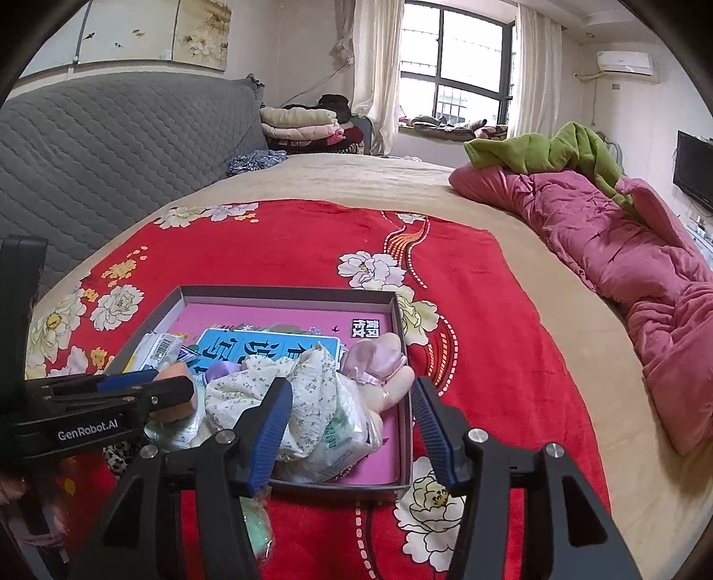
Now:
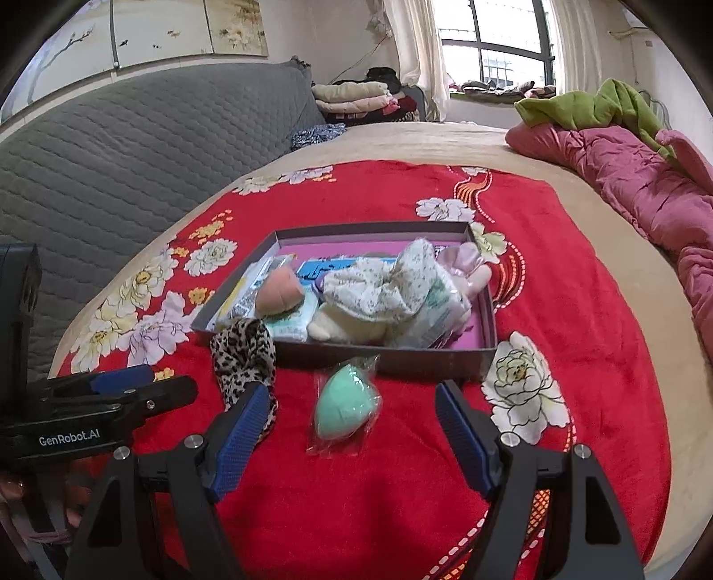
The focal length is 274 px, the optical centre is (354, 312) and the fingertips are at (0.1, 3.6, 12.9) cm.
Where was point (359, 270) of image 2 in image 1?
[247, 379]
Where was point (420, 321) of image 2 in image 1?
[315, 458]
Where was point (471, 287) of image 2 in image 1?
[387, 399]
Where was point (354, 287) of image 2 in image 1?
[238, 407]
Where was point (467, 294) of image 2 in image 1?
[381, 410]
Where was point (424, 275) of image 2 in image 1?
[319, 409]
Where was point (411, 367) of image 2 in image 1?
[312, 494]
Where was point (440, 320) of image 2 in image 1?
[340, 460]
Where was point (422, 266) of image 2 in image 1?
[317, 397]
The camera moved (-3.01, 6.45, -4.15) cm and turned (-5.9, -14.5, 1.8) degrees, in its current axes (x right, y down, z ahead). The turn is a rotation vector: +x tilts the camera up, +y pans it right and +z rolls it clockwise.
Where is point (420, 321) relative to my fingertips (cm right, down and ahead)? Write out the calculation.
Match in image 1: (315, 458)
Lens distortion: too large to triangulate
Depth by eye: about 19.4 cm
Right of the camera = (x - centre x) * depth / focal length = (420 - 354) * 19.4 / 274 = 4.7 cm
Down from the camera = (y - centre y) * depth / focal length = (321 - 312) * 19.4 / 274 = 0.6 cm
From the fingertips = (right, down, depth) - fingertips = (4.7, 0.6, 19.4) - (0.1, 3.6, 12.9) = (4.6, -3.0, 6.5) cm
Between the fingers? no
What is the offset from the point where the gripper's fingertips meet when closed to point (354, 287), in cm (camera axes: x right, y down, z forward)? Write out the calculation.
Match in image 1: (238, 407)
Lens distortion: too large to triangulate
Depth by eye: about 21.2 cm
Right of the camera = (x - centre x) * depth / focal length = (354 - 354) * 21.2 / 274 = 0.0 cm
Down from the camera = (y - centre y) * depth / focal length = (287 - 312) * 21.2 / 274 = -1.9 cm
From the fingertips = (right, down, depth) - fingertips = (0.0, -1.9, 21.2) - (0.1, 3.6, 12.9) = (-0.1, -5.5, 8.3) cm
Between the fingers? no
